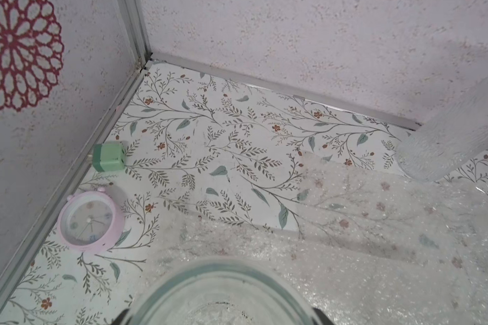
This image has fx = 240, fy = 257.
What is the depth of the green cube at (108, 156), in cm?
37.7
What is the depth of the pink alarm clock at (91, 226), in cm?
33.7
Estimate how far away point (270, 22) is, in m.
0.42
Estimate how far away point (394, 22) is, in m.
0.36
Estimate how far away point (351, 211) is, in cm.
38.4
